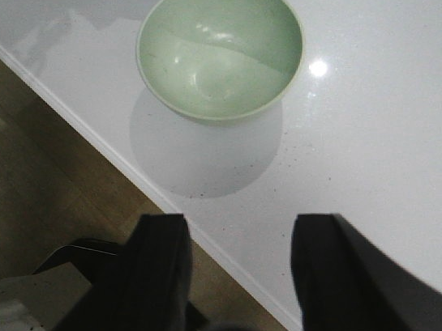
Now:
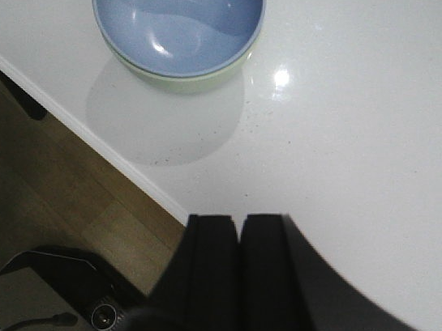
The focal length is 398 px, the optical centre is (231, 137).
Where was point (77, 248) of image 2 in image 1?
[114, 244]
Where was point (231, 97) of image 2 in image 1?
[269, 130]
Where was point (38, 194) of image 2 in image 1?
[78, 190]
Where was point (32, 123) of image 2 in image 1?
hidden
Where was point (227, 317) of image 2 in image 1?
on the gripper
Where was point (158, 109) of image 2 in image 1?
[195, 141]
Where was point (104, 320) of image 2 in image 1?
hidden
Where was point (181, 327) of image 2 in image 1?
on the gripper
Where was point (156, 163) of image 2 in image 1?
[192, 198]
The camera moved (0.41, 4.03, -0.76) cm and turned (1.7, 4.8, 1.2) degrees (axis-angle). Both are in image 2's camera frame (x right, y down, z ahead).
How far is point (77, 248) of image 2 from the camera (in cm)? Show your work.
In image 1: (114, 244)
Lens distortion: small
Corrected for the turn = (114, 244) rotated by (-1.7, -4.8, -1.2) degrees = (78, 263)
Shift in y = 263 - 248 = 15 px
Pixels from centre = 263 - 137 = 126 px
Depth = (focal length × move down - pixels from centre × move ahead) / shift = (398 × 4.03 - 126 × (-0.76)) / 15 = (1603.94 - (-95.76)) / 15 = 1699.7 / 15 = 113.3 cm
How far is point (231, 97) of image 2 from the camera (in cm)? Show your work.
In image 1: (269, 130)
Lens distortion: small
Corrected for the turn = (269, 130) rotated by (-1.7, -4.8, -1.2) degrees = (236, 141)
Shift in y = 141 - 97 = 44 px
Pixels from centre = 141 - 137 = 4 px
Depth = (focal length × move down - pixels from centre × move ahead) / shift = (398 × 4.03 - 4 × (-0.76)) / 44 = (1603.94 - (-3.04)) / 44 = 1606.98 / 44 = 36.5 cm
